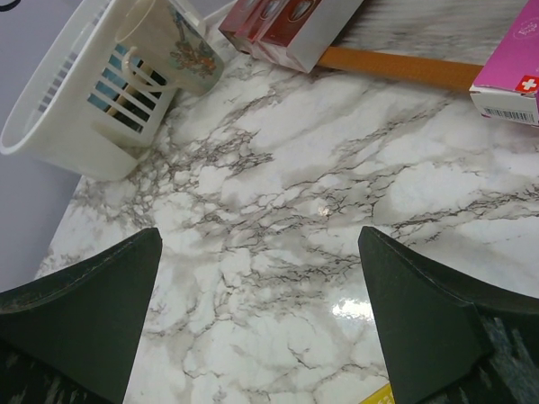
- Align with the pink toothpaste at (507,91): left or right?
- Right
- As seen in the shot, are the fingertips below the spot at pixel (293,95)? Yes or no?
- Yes
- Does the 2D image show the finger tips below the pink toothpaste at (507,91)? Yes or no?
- Yes
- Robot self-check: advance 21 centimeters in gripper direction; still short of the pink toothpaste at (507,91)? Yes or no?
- No
